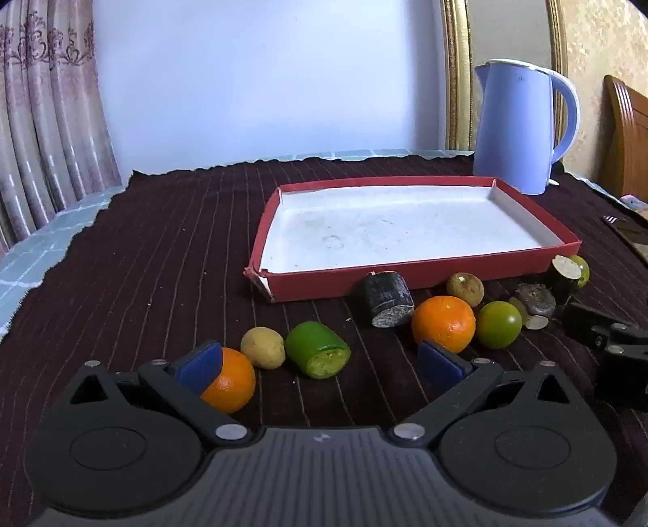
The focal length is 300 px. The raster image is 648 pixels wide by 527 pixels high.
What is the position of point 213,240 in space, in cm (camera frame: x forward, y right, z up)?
(34.1, -12.8, 3.5)

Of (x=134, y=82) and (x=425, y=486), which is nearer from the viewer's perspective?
(x=425, y=486)

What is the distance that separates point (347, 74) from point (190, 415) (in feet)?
3.055

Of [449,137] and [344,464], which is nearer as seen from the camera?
[344,464]

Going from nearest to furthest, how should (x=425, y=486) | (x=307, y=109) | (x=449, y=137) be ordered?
(x=425, y=486) → (x=449, y=137) → (x=307, y=109)

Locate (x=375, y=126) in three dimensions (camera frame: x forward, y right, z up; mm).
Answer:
(842, 165, 435)

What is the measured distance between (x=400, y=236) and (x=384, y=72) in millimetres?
699

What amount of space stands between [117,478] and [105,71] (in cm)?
132.7

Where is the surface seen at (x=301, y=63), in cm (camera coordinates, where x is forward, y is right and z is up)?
(75.2, -6.1, 61.4)

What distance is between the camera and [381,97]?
788mm

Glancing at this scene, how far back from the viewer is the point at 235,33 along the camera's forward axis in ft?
2.293

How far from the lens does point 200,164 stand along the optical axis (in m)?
0.956

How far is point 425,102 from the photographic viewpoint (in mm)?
775

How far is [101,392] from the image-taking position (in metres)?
0.070

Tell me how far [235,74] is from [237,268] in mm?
803

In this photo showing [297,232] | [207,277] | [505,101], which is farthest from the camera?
[505,101]

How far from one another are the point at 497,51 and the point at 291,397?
0.930m

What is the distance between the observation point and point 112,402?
6.1 centimetres

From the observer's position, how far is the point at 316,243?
315 millimetres

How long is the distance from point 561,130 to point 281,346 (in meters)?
0.998

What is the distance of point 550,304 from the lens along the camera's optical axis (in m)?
0.181

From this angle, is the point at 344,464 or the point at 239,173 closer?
the point at 344,464

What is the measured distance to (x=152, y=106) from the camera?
83.7 cm
